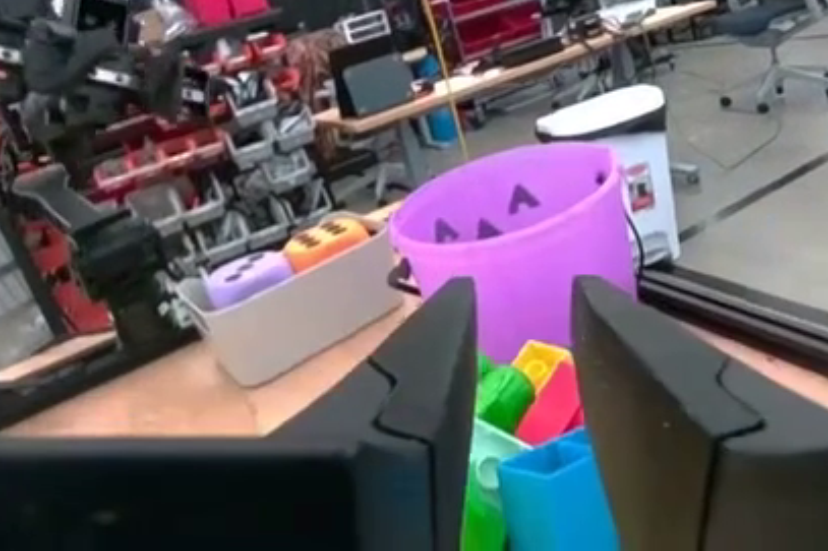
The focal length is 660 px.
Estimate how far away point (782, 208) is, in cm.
266.3
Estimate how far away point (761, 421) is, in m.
0.060
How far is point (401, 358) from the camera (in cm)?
7.4
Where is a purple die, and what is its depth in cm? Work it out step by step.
Pixel: (245, 281)
Edges: (205, 295), (285, 258)
Span in the image = √((285 - 205)² + (295 - 258)²) = 88 px
Actual span ≈ 7.9 cm
Distance from the camera = focal length · actual span / span in the image = 660 · 7.9 / 88 = 59.2 cm
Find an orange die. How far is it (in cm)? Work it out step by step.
Pixel: (328, 242)
Edges: (287, 260), (360, 223)
Span in the image = √((360 - 287)² + (260 - 223)²) = 82 px
Actual span ≈ 8.0 cm
Distance from the camera = focal length · actual span / span in the image = 660 · 8.0 / 82 = 64.4 cm
